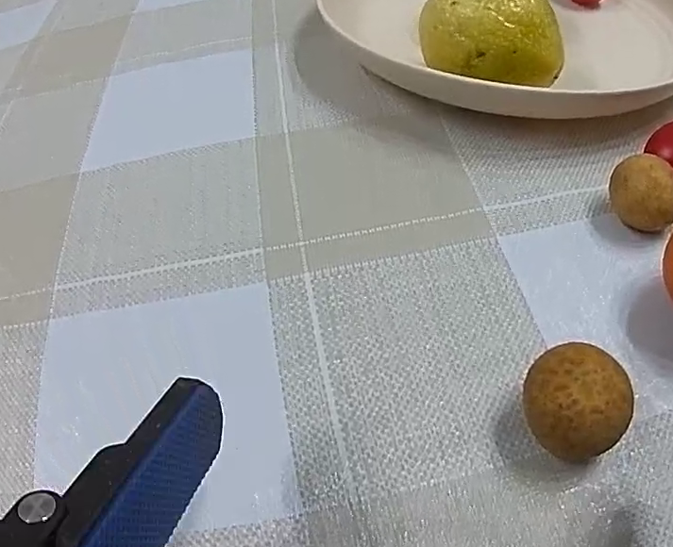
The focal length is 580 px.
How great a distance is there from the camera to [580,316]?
0.600 ft

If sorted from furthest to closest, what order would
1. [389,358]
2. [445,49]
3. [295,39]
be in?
[295,39] → [445,49] → [389,358]

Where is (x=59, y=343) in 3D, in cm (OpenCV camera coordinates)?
(-10.9, 2.9, 20.7)

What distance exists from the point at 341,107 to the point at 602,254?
14.5 centimetres

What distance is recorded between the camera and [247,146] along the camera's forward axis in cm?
26.5

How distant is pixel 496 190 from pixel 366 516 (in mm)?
139

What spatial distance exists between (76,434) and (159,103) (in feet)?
0.611

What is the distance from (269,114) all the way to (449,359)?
16.1 centimetres

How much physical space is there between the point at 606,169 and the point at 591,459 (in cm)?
13.5

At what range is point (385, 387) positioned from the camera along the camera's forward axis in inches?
7.05

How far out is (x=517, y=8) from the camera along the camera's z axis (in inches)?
8.83

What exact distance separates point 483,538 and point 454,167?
0.503 feet

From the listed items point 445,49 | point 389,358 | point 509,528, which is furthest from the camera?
point 445,49

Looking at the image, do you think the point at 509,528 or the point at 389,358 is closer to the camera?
the point at 509,528

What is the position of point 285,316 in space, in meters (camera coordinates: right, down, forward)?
(-0.018, 0.015, 0.203)

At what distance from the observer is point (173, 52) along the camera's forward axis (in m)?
0.334

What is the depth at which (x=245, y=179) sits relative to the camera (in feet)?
0.824

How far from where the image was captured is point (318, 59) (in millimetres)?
308

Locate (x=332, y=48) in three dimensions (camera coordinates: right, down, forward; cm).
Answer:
(-0.5, -12.8, 31.5)

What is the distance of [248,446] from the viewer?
6.81 inches

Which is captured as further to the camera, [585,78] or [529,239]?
[585,78]

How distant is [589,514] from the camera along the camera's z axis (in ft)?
0.459
